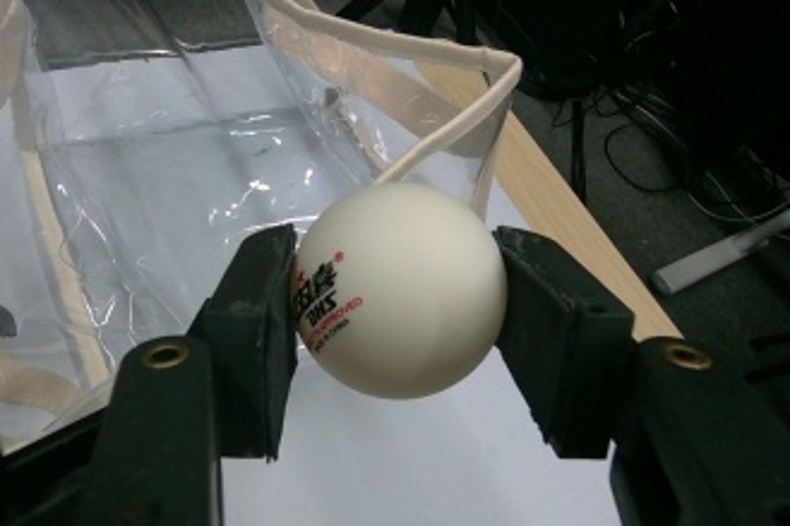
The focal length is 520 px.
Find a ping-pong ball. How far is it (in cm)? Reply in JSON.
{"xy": [397, 284], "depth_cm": 8.3}
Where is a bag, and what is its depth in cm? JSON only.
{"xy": [152, 130], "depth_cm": 38.5}
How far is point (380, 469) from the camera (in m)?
0.309
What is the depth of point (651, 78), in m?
1.761
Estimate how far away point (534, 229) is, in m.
0.467
